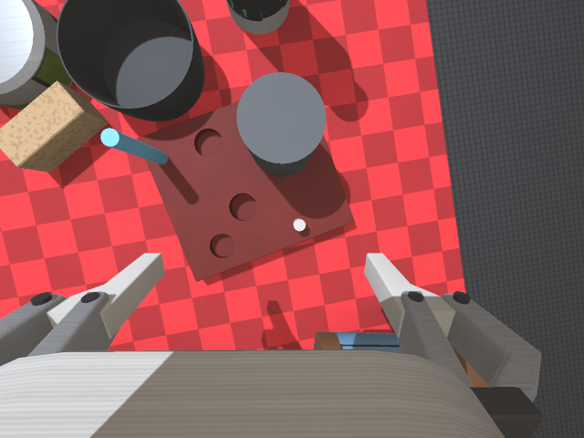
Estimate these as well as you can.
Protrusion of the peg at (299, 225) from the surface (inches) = 0.4
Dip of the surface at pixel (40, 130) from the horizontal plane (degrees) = 0
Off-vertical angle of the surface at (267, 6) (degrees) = 0
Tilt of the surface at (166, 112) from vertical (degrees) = 6
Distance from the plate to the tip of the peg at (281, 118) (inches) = 2.5
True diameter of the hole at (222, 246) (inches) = 0.8
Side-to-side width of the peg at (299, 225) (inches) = 0.4
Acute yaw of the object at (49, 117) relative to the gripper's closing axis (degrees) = 40
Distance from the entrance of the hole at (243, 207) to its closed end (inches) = 0.5
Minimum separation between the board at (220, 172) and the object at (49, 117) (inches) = 1.4
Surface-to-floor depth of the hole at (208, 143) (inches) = 0.3
